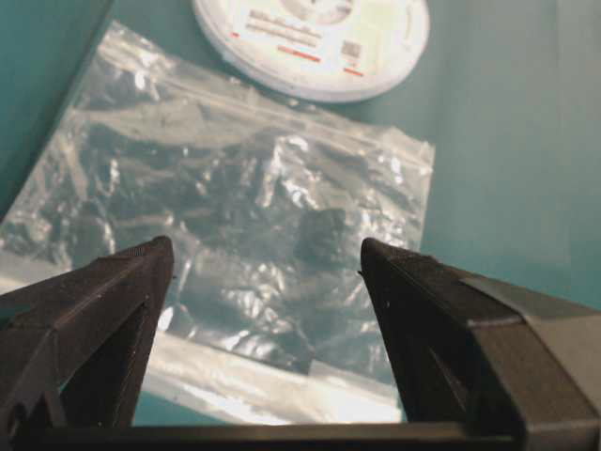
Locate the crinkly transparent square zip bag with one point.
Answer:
[254,226]

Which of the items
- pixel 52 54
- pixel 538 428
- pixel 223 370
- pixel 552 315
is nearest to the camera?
pixel 538 428

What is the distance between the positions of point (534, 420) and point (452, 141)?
0.368 m

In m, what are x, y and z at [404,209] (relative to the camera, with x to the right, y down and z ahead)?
(0.072, -0.008, 0.378)

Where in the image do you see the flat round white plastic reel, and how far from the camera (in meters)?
[315, 38], 0.424 meters

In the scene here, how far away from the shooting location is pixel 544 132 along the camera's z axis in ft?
1.455

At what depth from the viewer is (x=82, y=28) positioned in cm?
39.5

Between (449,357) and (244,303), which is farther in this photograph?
(244,303)

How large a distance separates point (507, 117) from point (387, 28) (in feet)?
0.364

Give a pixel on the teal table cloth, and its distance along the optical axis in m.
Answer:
[507, 123], 0.439 m

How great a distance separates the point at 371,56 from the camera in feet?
1.404

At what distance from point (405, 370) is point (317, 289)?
0.204 meters

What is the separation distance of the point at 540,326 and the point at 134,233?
27.2 centimetres

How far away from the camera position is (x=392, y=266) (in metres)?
0.125

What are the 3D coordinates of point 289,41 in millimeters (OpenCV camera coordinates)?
(0, -126, 417)

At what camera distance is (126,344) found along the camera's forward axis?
0.420 ft

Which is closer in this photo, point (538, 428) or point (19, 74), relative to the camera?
point (538, 428)

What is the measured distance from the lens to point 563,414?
6.9cm

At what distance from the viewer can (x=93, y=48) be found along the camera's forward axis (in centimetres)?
38.9

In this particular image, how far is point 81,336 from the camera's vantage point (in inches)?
3.64
